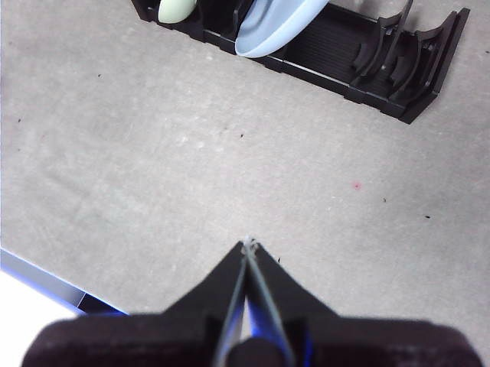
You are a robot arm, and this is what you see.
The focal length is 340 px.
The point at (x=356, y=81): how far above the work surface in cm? Its height is 2.1 centimetres.
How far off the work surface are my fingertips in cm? The tips are 28.9 centimetres up.
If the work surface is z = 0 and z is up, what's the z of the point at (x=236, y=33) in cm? It's 4.0 centimetres up.
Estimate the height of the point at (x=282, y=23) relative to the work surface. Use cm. It's 12.6 centimetres up.
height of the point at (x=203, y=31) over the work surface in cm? It's 2.1 centimetres up.
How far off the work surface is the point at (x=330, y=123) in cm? It's 0.0 centimetres up.
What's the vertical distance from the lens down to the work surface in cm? It's 42.5 centimetres up.
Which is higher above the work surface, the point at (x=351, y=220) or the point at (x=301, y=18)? It's the point at (x=301, y=18).
